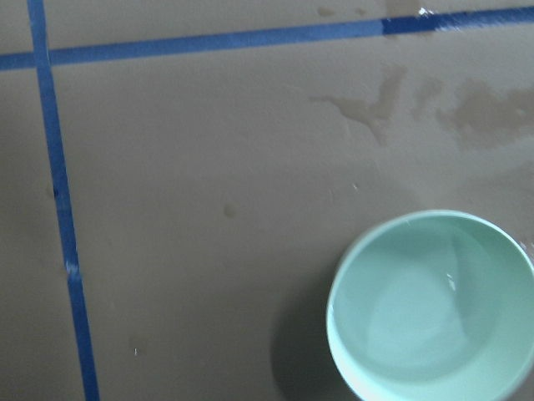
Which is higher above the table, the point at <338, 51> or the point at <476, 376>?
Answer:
The point at <476, 376>.
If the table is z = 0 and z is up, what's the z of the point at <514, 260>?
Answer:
About 1.6 cm.
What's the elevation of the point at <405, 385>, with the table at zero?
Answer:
About 1.8 cm.
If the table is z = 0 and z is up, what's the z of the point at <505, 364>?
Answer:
About 2.5 cm.
